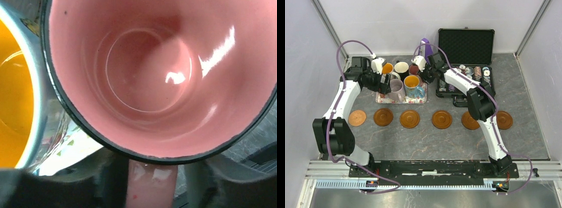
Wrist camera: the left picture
Can you tell me whether pixel (244, 88) or pixel (179, 56) is closer to the camera? pixel (244, 88)
What depth would a depth sensor at the camera report for pixel (138, 106)? 5.5 inches
Camera distance of pixel (163, 172)? 3.7 inches
Looking at this photo, is pixel (213, 167) or pixel (121, 61) farther from where the picture was taken? pixel (121, 61)
Find the distance between pixel (225, 127) and the camera. 3.2 inches
distance from pixel (244, 88) to pixel (138, 106)? 2.8 inches
